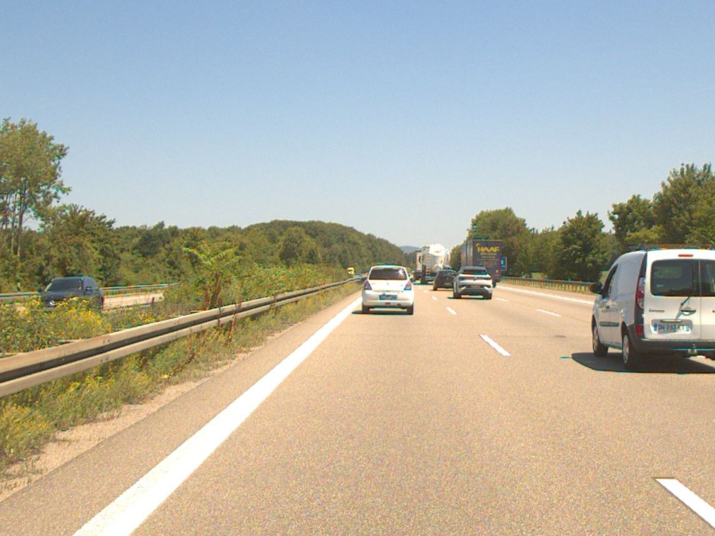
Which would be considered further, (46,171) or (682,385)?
(46,171)

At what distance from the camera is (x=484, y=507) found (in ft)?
24.2

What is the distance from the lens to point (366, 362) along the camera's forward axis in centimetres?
1860

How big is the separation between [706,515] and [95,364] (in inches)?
283

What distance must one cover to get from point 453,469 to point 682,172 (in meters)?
65.8

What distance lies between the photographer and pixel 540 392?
1421cm

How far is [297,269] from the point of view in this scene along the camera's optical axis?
40857 millimetres

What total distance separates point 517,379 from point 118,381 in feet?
18.5

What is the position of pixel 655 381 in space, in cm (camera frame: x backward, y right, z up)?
(-1576, 416, -150)

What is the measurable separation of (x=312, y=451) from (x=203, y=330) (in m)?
9.67

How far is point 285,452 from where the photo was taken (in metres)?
9.47

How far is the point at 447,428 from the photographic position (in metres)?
11.0

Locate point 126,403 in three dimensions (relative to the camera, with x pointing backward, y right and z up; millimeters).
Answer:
(-12829, -2542, -1418)

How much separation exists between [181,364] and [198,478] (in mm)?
7945

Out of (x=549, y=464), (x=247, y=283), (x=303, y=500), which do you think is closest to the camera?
(x=303, y=500)

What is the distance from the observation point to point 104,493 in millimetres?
7848

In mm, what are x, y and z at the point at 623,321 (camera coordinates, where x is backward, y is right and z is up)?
(-17882, 4195, -804)

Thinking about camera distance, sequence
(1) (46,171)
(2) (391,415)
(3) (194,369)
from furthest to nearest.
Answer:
(1) (46,171) → (3) (194,369) → (2) (391,415)

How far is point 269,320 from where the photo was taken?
27.9 meters

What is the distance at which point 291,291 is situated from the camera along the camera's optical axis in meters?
36.1

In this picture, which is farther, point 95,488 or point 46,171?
point 46,171

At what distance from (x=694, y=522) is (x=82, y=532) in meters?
3.63

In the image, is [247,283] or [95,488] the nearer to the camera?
[95,488]
